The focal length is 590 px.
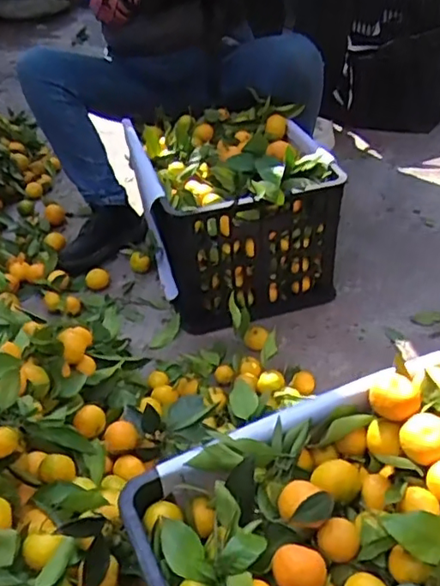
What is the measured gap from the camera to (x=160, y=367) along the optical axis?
3.945ft

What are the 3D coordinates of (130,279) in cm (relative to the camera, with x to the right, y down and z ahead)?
(-22.5, -3.4, 149.5)

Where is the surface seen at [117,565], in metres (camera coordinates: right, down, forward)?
(-0.118, 0.318, 0.689)

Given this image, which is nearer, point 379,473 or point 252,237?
point 379,473

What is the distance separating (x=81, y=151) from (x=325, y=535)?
4.197ft

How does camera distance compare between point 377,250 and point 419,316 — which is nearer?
point 419,316

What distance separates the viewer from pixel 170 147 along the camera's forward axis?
1493 mm

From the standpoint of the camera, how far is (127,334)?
1.33 metres

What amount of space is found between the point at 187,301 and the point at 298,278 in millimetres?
261

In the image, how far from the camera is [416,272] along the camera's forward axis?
1.49 m

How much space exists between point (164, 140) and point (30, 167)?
0.81 meters

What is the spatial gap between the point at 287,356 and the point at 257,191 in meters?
0.34

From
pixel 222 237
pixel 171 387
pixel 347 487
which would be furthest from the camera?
pixel 222 237

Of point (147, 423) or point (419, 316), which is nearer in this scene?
point (147, 423)

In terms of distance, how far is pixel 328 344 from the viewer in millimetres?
1255

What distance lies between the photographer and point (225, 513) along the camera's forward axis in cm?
60.2

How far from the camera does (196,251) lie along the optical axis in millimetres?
1218

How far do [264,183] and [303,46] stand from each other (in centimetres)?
59.3

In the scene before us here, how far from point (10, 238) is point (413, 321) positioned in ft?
3.58

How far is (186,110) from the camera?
5.405 feet

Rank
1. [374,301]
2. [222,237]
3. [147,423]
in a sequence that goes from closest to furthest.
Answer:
[147,423] < [222,237] < [374,301]

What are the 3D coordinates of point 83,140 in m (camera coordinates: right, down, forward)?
(-0.369, -0.413, 1.609)

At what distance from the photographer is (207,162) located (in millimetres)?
1347
